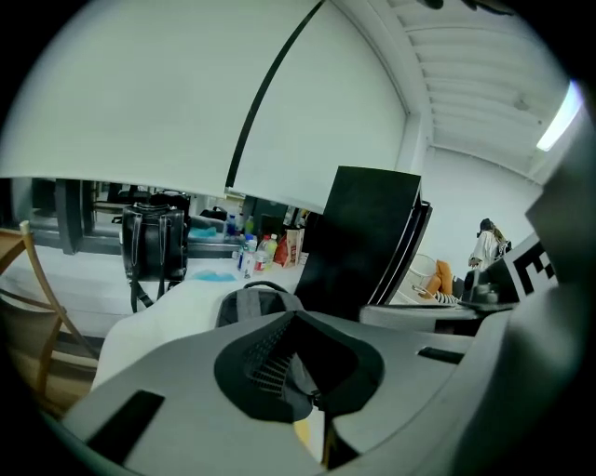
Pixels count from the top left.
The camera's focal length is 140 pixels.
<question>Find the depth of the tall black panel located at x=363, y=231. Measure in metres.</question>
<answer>0.499 metres</answer>
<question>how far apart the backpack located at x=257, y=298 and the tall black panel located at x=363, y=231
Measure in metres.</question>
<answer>0.435 metres</answer>
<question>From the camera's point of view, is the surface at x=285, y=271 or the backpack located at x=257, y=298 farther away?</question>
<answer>the surface at x=285, y=271</answer>
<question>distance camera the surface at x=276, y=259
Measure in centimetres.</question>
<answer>93.5 centimetres</answer>
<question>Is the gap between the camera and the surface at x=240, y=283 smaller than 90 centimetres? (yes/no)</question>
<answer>yes</answer>
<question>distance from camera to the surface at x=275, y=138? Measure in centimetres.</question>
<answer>59.4 centimetres</answer>
